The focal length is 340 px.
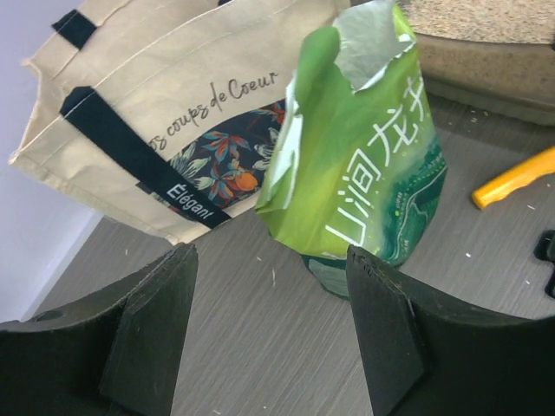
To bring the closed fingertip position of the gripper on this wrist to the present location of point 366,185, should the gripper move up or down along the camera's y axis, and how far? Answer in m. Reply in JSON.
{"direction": "up", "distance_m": 0.038}

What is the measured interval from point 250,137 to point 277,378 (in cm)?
29.7

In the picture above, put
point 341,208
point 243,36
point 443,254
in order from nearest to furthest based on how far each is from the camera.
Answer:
point 341,208 < point 243,36 < point 443,254

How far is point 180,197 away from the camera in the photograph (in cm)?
41.5

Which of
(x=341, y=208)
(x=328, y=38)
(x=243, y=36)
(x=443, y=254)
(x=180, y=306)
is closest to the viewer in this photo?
(x=180, y=306)

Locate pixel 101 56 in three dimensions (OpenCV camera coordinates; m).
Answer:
(-0.218, -0.188, 0.414)

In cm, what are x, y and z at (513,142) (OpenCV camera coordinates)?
(28.6, -8.2, 41.0)

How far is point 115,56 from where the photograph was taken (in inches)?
16.85

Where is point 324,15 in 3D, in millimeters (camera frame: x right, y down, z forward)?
(40, -169, 293)

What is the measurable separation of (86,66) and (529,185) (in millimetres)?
539

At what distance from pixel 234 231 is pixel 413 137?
29.8 cm

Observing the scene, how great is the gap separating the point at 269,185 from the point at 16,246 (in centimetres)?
57.2

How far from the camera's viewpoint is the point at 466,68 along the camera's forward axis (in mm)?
372

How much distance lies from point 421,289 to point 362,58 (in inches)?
9.15

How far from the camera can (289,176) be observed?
6.26 inches

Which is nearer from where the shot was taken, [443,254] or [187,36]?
[187,36]

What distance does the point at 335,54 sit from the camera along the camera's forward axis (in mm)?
210

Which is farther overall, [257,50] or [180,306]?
[257,50]

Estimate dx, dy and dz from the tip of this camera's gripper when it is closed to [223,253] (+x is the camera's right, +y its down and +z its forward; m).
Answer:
(-0.077, 0.046, 0.349)

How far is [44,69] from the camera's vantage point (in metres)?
0.364

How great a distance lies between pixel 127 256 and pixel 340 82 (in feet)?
1.533

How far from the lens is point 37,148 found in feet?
1.002

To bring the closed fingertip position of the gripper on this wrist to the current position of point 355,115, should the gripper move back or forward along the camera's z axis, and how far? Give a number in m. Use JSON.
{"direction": "forward", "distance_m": 0.099}

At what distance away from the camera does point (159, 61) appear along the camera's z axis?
315 millimetres

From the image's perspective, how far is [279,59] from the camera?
0.317 meters

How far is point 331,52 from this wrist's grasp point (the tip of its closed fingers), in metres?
0.131

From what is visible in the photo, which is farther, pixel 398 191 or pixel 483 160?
pixel 483 160
